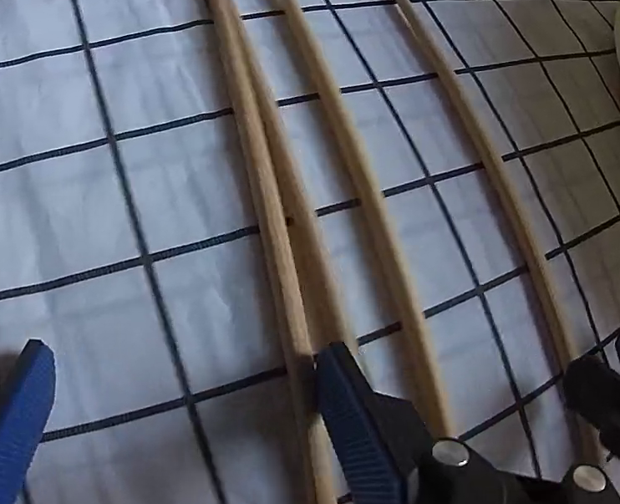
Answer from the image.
Let me know the depth of the point at 612,338. approximately 17.0 centimetres
Give the depth of the point at 391,404 relative to the camera. approximately 9.9 centimetres
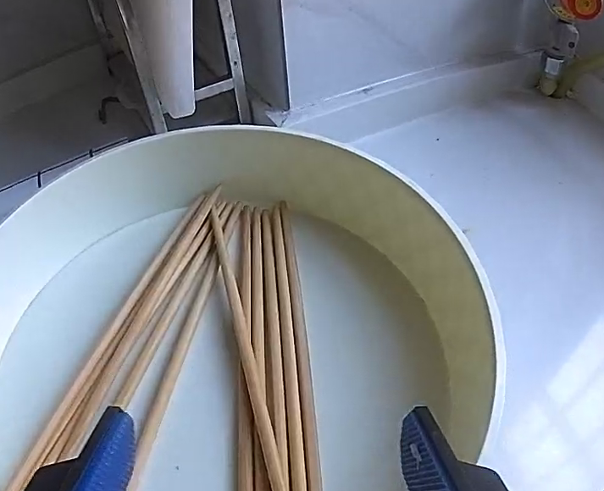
Let me know the depth of the point at 290,308. approximately 28.9 centimetres
Give the depth of the point at 278,36 relative to the camera. approximately 35.1 centimetres
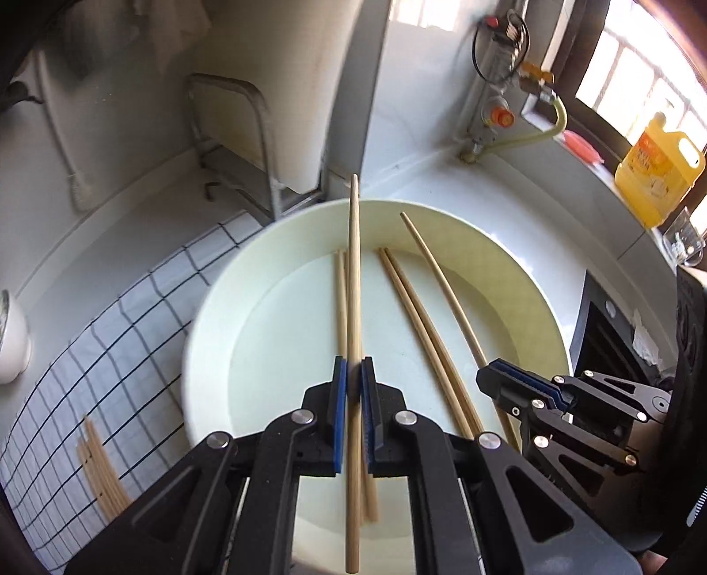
Let me know the depth of the point at 196,347. approximately 14.7 centimetres
Give the depth of the point at 236,346 relative to the camera. approximately 20.3 centimetres
